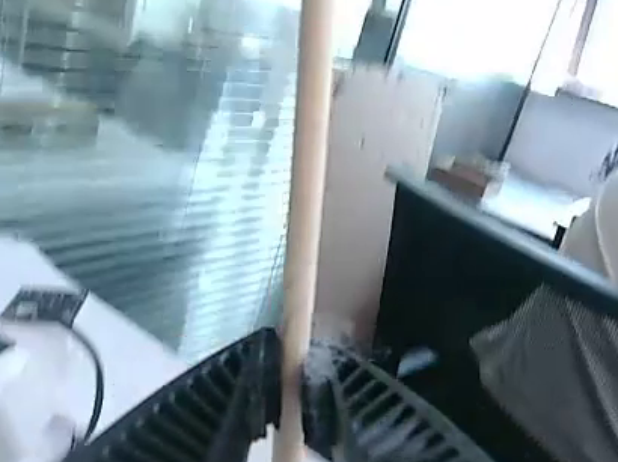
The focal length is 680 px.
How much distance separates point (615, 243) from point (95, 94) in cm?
65.8

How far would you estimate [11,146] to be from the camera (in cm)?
84.4

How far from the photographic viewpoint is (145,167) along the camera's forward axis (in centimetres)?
101.4

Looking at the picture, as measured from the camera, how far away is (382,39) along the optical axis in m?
1.256

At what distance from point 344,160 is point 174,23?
40.7 cm

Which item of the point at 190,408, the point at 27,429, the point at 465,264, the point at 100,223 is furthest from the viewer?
the point at 100,223

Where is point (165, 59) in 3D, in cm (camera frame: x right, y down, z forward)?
(-20.2, -24.1, 96.3)

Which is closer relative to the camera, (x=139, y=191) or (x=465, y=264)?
(x=465, y=264)

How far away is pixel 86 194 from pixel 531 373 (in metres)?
0.628

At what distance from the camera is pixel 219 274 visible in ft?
4.026

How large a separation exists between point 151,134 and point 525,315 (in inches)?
23.59

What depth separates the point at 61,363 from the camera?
1.845ft

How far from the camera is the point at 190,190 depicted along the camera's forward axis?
1098mm

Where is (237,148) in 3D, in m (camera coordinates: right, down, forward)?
(-0.119, -0.138, 1.133)

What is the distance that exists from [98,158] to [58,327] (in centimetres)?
40.0

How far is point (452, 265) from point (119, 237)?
541mm

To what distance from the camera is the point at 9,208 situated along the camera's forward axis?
0.867 m

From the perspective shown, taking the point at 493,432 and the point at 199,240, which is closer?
the point at 493,432

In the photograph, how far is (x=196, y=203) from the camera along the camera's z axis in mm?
1120

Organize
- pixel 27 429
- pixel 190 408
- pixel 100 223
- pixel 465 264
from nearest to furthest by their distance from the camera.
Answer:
pixel 190 408 → pixel 27 429 → pixel 465 264 → pixel 100 223

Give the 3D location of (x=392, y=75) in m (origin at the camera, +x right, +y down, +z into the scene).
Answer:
(0.153, -0.283, 1.241)

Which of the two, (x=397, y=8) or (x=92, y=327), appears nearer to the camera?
(x=92, y=327)

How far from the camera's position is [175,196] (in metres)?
1.081
